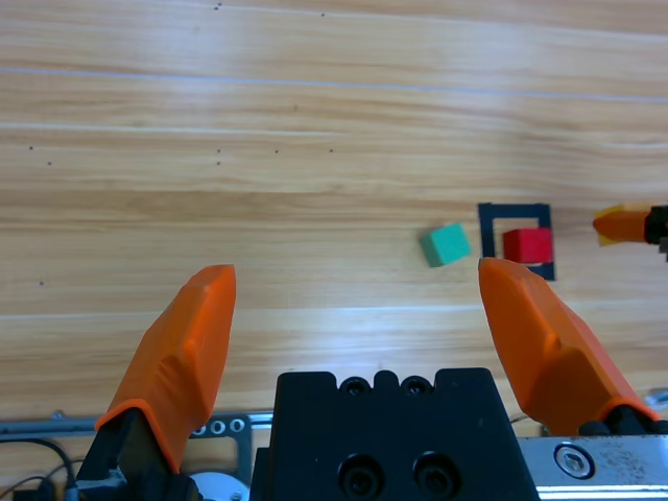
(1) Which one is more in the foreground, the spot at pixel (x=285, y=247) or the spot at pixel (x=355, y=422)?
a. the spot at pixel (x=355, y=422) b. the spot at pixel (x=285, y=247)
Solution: a
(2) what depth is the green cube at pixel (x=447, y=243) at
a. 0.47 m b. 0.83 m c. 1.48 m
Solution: a
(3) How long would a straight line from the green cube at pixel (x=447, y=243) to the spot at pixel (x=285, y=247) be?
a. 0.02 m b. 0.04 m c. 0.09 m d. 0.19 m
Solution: d
